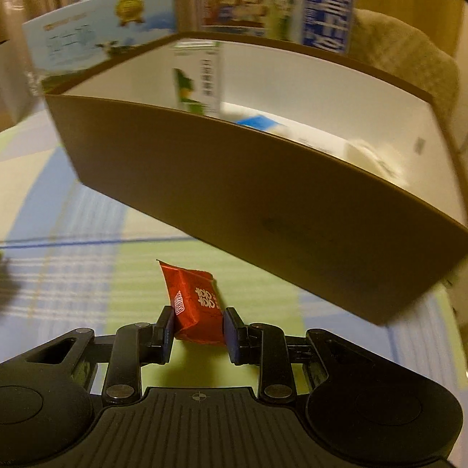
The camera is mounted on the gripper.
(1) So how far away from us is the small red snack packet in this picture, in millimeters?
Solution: Around 138 mm
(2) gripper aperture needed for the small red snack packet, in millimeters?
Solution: Around 25 mm
